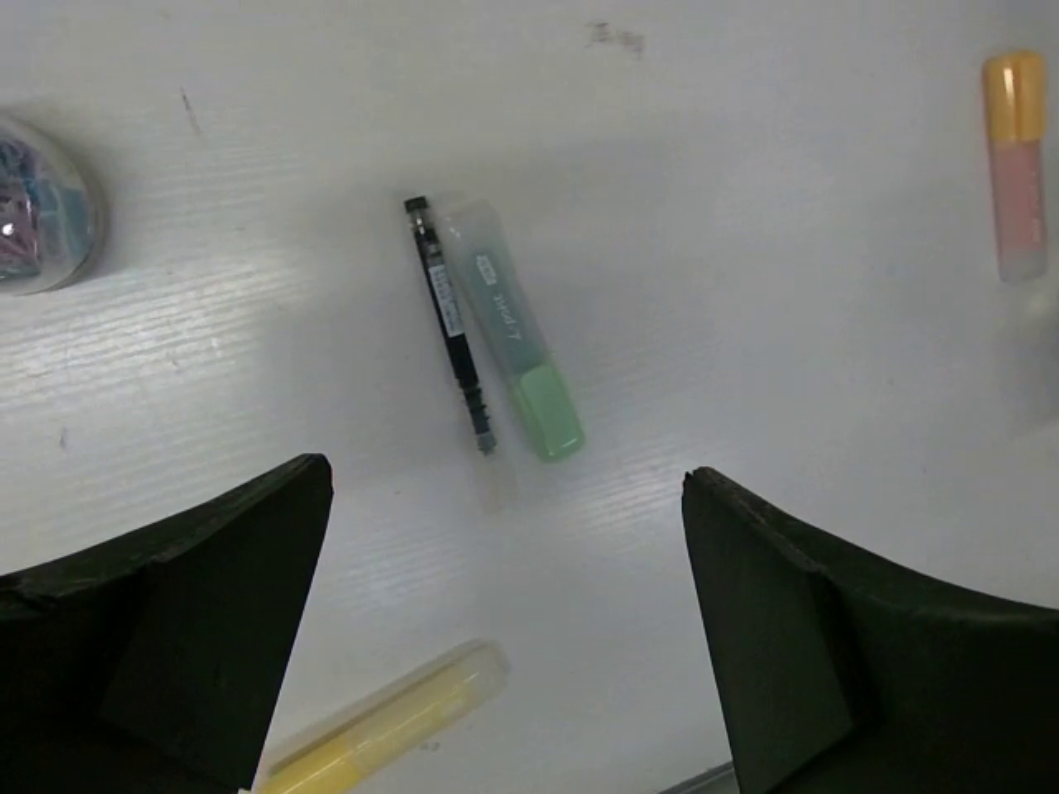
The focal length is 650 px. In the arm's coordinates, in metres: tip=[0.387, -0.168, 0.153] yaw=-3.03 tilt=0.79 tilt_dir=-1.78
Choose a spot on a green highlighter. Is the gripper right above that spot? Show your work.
Green highlighter: pixel (469, 227)
Where the gripper would land: (421, 396)
Gap right in the image ≈ 0.021 m
Gap up in the image ≈ 0.071 m
Image right, in the arm's axes = (cos(yaw), sin(yaw)) = (cos(-3.03), sin(-3.03)) = (-0.994, -0.111)
Image up, in the arm's axes = (-sin(yaw), cos(yaw)) = (0.111, -0.994)
Move = gap right * image right + gap up * image up = 0.021 * (-0.994, -0.111) + 0.071 * (0.111, -0.994) = (-0.013, -0.073) m
Target = tip + move = (0.387, -0.168) + (-0.013, -0.073) = (0.374, -0.241) m
Length of the move = sqrt((-0.013)^2 + (-0.073)^2) = 0.074 m
Lined up (within 0.02 m)? 0.074 >= 0.02, so no
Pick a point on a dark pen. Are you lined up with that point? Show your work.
Dark pen: pixel (417, 207)
Where the gripper would land: (421, 396)
Gap right in the image ≈ -0.001 m
Gap up in the image ≈ 0.078 m
Image right, in the arm's axes = (cos(yaw), sin(yaw)) = (cos(-3.03), sin(-3.03)) = (-0.994, -0.111)
Image up, in the arm's axes = (-sin(yaw), cos(yaw)) = (0.111, -0.994)
Move = gap right * image right + gap up * image up = -0.001 * (-0.994, -0.111) + 0.078 * (0.111, -0.994) = (0.010, -0.077) m
Target = tip + move = (0.387, -0.168) + (0.010, -0.077) = (0.397, -0.245) m
Length of the move = sqrt(0.010^2 + (-0.077)^2) = 0.078 m
Lined up (within 0.02 m)? 0.078 >= 0.02, so no
